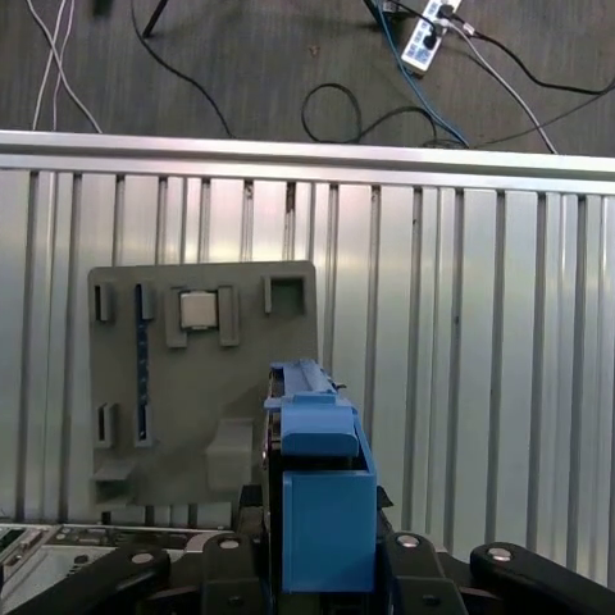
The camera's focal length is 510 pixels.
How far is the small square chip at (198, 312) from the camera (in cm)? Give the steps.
True size ≈ 3.4 cm
Opposite edges: (198, 291), (198, 329)
Size in pixels = 329 - 291 = 38 px
Distance = focal length * true size / size in pixels = 510 * 3.4 / 38 = 45.6 cm
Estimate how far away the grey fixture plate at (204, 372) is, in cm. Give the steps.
True size ≈ 21.9 cm
Opposite edges: (199, 504), (204, 263)
Size in pixels = sqrt((204 - 199)^2 + (504 - 263)^2) = 241 px
Distance = focal length * true size / size in pixels = 510 * 21.9 / 241 = 46.3 cm
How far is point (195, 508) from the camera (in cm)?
46.9
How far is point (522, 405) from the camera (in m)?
0.48
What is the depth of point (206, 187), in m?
0.48
